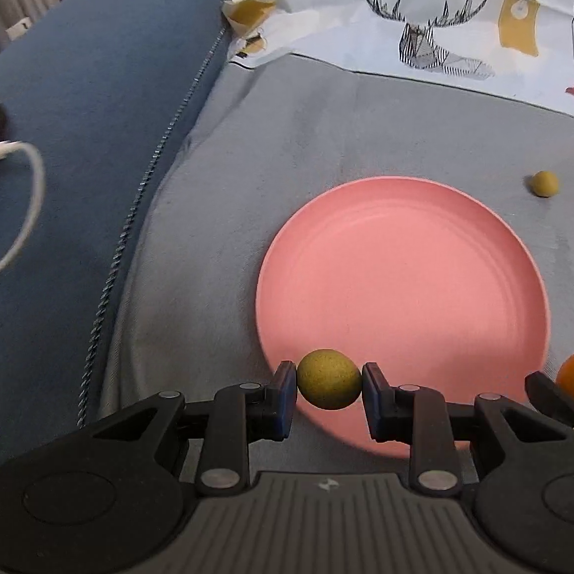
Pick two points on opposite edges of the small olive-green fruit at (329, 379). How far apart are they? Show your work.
Real size ≈ 2.3 cm
Endpoints: (328, 349), (330, 410)
Size in pixels = sqrt((330 - 328)^2 + (410 - 349)^2) = 61 px
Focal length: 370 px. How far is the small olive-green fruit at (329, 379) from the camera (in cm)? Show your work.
Distance from the camera = focal length * real size / size in pixels = 370 * 2.3 / 61 = 14.0 cm
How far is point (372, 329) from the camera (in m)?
0.24
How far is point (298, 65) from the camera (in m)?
0.37
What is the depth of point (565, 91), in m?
0.38
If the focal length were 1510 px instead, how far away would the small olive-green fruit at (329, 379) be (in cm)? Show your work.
Distance from the camera = focal length * real size / size in pixels = 1510 * 2.3 / 61 = 56.9 cm
